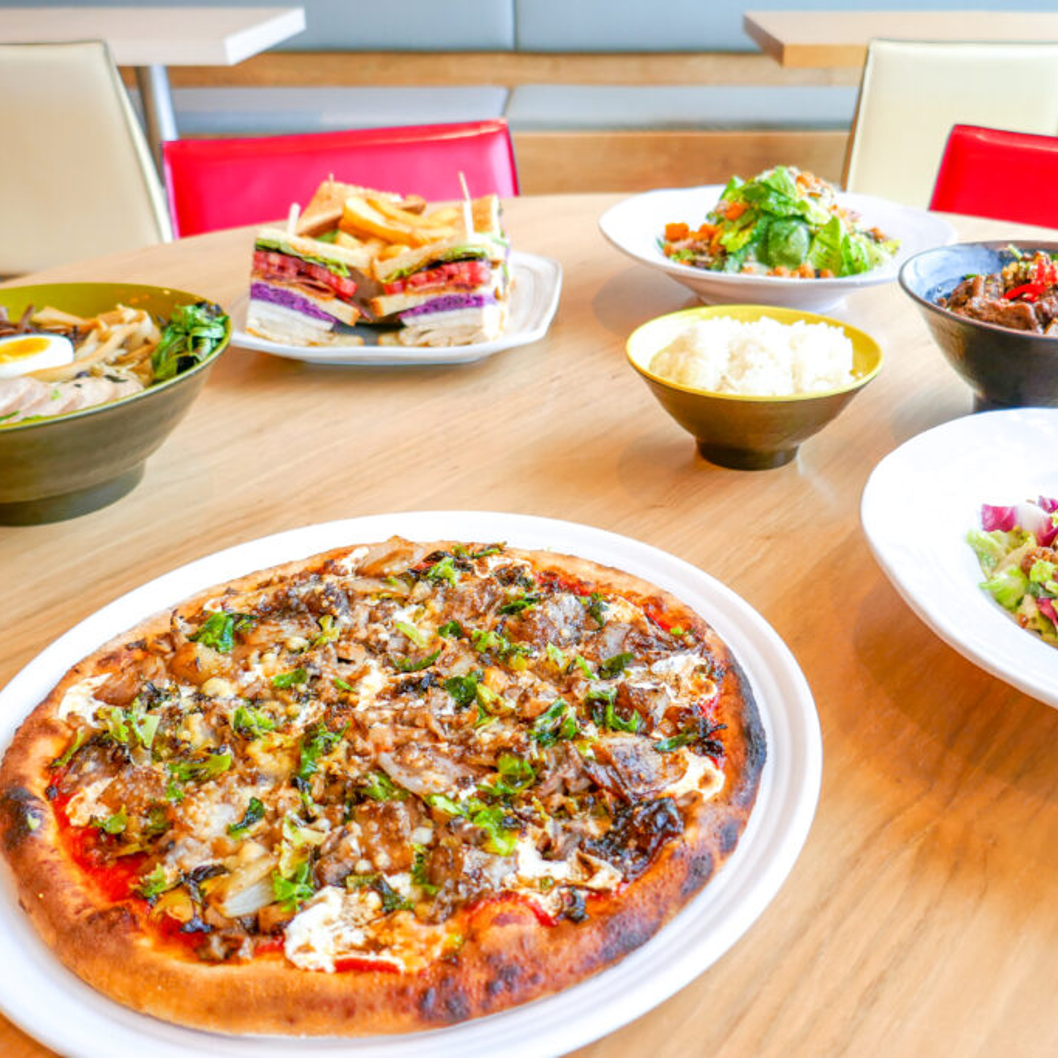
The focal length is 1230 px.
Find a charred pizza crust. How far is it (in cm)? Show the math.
Position in the image: (360, 995)
Edges: (24, 894), (747, 817)
Apparent size = √((747 − 24)² + (894 − 817)²) = 727 px
Physical size ≈ 26.1 cm
Distance from the camera = focal length × physical size / apparent size = 1230 × 26.1 / 727 = 44.2 cm
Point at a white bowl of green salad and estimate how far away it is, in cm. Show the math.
Position in the image: (770, 239)
Edges: (601, 233), (948, 242)
Apparent size = √((948 − 601)² + (242 − 233)²) = 347 px
Physical size ≈ 26.7 cm
Distance from the camera = focal length × physical size / apparent size = 1230 × 26.7 / 347 = 94.6 cm
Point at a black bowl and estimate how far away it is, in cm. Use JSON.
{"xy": [1043, 355], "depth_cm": 69.8}
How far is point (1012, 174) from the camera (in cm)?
125.1
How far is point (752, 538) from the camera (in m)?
0.680
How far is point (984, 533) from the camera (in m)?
0.619
